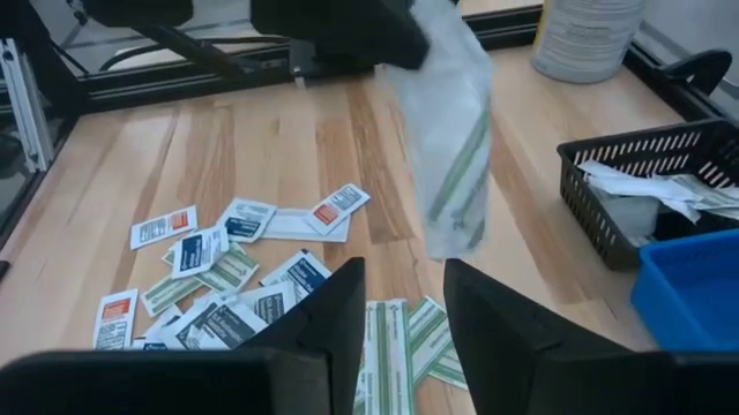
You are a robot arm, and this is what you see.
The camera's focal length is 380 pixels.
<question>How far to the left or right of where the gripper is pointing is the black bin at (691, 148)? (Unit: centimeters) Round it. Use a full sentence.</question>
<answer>The TCP must translate sideways to align with the black bin at (691, 148), by 28 centimeters right.</answer>
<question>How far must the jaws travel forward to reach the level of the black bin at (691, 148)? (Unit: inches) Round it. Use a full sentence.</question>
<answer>To be level with the black bin at (691, 148), the gripper must still advance 9 inches.</answer>
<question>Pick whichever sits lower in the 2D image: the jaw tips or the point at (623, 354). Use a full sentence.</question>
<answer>The point at (623, 354) is lower in the 2D image.</answer>
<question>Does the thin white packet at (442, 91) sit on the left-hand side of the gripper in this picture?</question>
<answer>no</answer>
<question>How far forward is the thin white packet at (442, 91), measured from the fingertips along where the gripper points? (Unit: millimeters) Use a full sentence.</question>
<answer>Along the gripper's pointing direction, the thin white packet at (442, 91) lies ahead of the fingertips by 39 millimeters.</answer>
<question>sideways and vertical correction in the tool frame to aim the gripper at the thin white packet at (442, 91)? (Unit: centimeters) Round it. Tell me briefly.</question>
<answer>It's 1 centimeter right and 5 centimeters up.</answer>
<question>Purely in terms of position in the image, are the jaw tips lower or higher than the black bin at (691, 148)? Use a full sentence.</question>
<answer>The jaw tips are lower in the image.</answer>
